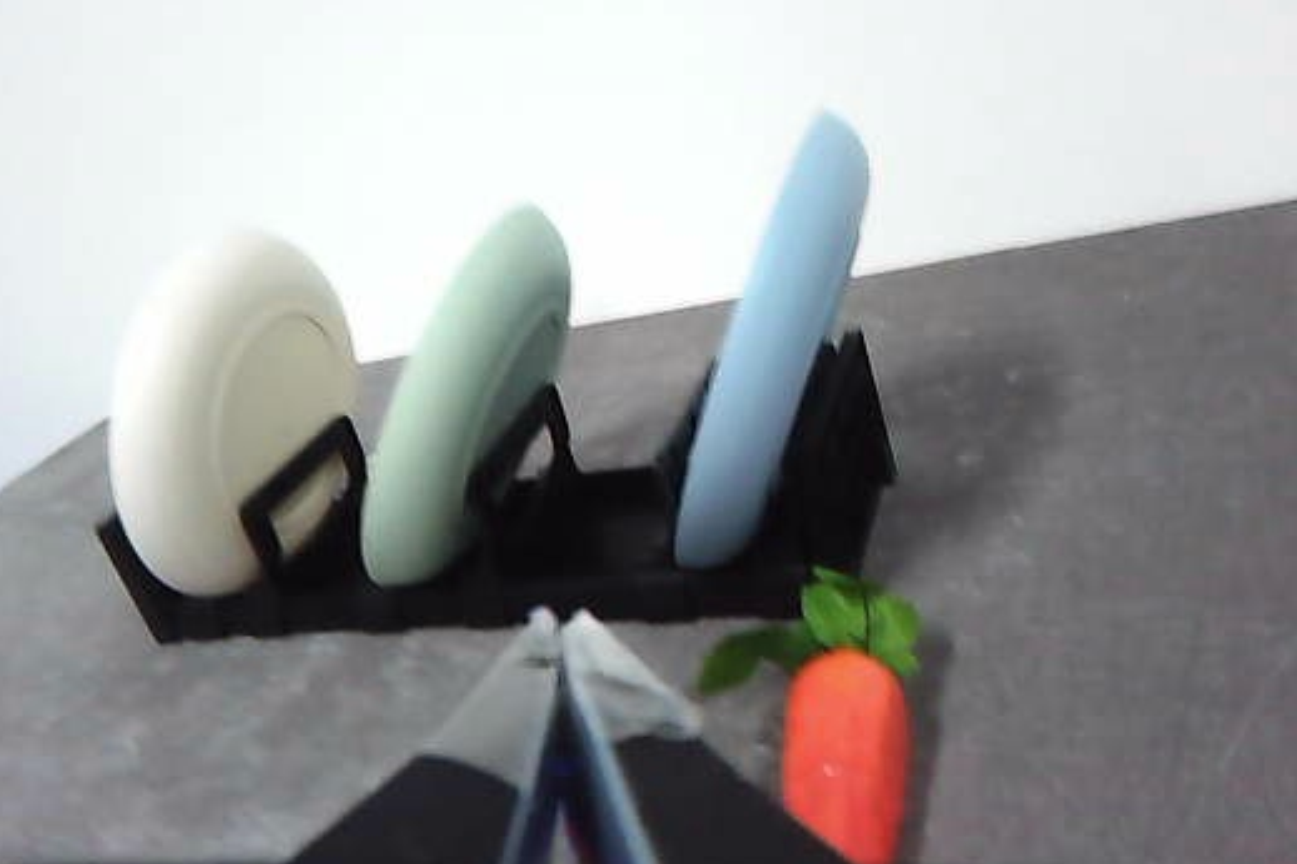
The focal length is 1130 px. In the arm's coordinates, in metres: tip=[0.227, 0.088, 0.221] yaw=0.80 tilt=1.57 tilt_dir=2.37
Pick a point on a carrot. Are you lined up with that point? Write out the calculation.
Carrot: at (847, 752)
Where the gripper would land if lowered vertically: below the picture
Gap right in the picture ≈ 0.048 m
Gap up in the picture ≈ 0.180 m
Picture right, in the arm's axes = (cos(yaw), sin(yaw)) = (cos(0.80), sin(0.80)) = (0.697, 0.717)
Picture up, in the arm's axes = (-sin(yaw), cos(yaw)) = (-0.717, 0.697)
Move = gap right × picture right + gap up × picture up = 0.048 × (0.697, 0.717) + 0.180 × (-0.717, 0.697) = (-0.096, 0.160) m
Target = tip + move = (0.227, 0.088) + (-0.096, 0.160) = (0.131, 0.248) m
Length of the move = √((-0.096)² + 0.160²) = 0.187 m
Lined up (within 0.02 m)? 0.187 ≥ 0.02, so no
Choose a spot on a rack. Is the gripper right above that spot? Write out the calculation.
Rack: at (497, 549)
Where the gripper would land if lowered vertically: below the picture
Gap right in the picture ≈ -0.077 m
Gap up in the picture ≈ 0.372 m
Picture right, in the arm's axes = (cos(yaw), sin(yaw)) = (cos(0.80), sin(0.80)) = (0.697, 0.717)
Picture up, in the arm's axes = (-sin(yaw), cos(yaw)) = (-0.717, 0.697)
Move = gap right × picture right + gap up × picture up = -0.077 × (0.697, 0.717) + 0.372 × (-0.717, 0.697) = (-0.320, 0.204) m
Target = tip + move = (0.227, 0.088) + (-0.320, 0.204) = (-0.093, 0.292) m
Length of the move = √((-0.320)² + 0.204²) = 0.379 m
Lined up (within 0.02 m)? 0.379 ≥ 0.02, so no
